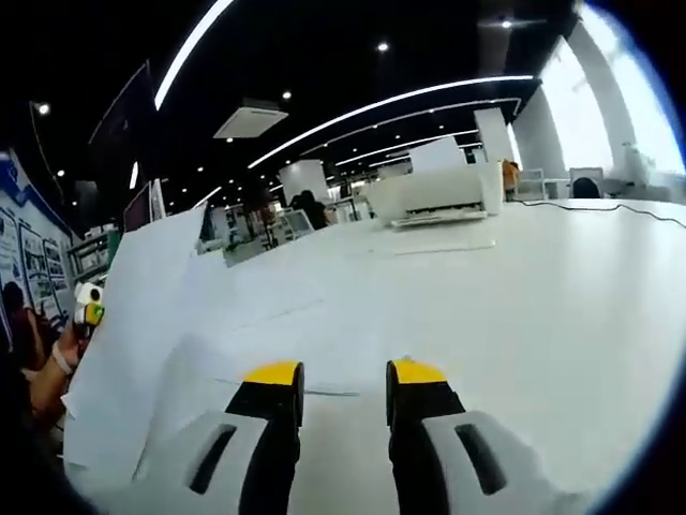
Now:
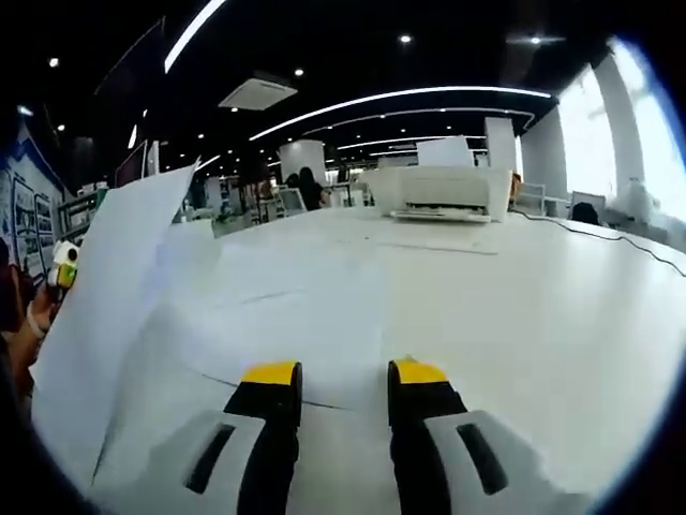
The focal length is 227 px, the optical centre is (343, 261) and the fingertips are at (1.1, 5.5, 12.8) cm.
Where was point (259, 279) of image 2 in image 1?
[274, 299]
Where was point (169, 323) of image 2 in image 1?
[196, 346]
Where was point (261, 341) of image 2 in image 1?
[277, 353]
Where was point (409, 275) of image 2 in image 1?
[409, 279]
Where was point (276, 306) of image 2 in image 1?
[289, 321]
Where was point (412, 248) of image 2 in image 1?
[414, 254]
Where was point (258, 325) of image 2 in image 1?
[275, 339]
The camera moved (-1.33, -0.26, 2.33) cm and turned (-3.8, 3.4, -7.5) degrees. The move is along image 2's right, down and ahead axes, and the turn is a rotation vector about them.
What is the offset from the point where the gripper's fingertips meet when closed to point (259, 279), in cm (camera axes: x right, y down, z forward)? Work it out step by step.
In image 1: (274, 299)
Lens distortion: small
Corrected for the turn = (274, 299) rotated by (3.8, -3.4, 7.5) degrees = (256, 274)
Shift in y = 274 - 279 = -5 px, too small to triangulate
Estimated depth ≈ 27.9 cm
Right of the camera ≈ -10.9 cm
Down from the camera ≈ 2.4 cm
Offset = (right, down, depth) - fingertips = (-10.9, 2.4, 27.9) - (1.1, 5.5, 12.8) = (-12.0, -3.1, 15.1) cm
Between the fingers? no
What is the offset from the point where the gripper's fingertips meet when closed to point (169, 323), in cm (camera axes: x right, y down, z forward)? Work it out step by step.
In image 1: (196, 346)
Lens distortion: too large to triangulate
Estimated depth ≈ 17.6 cm
Right of the camera ≈ -17.9 cm
Down from the camera ≈ 6.4 cm
Offset = (right, down, depth) - fingertips = (-17.9, 6.4, 17.6) - (1.1, 5.5, 12.8) = (-19.0, 0.9, 4.8) cm
Between the fingers? no
